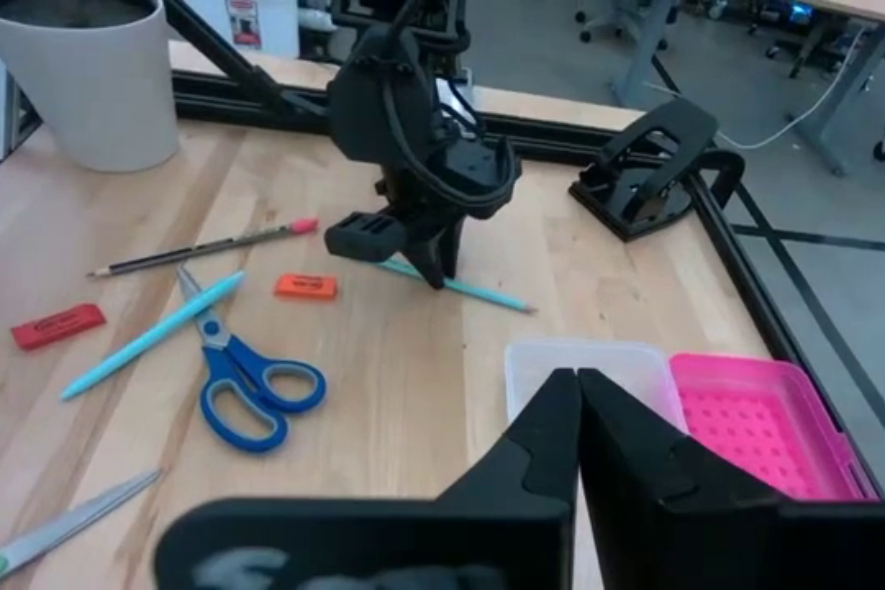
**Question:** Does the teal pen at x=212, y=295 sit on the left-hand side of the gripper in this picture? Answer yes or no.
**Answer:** yes

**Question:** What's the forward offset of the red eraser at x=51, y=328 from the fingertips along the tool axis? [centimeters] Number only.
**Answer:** 24.2

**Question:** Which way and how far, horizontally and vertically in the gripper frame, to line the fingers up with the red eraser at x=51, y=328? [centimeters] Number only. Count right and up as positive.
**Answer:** [-34.3, -9.5]

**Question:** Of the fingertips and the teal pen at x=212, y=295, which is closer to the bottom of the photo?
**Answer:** the fingertips

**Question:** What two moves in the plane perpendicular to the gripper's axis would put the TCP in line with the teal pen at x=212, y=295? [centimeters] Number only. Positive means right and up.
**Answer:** [-25.4, -8.8]

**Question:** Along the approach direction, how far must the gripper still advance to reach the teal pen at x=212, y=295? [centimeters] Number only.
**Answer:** 29.1

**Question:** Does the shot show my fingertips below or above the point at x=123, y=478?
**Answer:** above

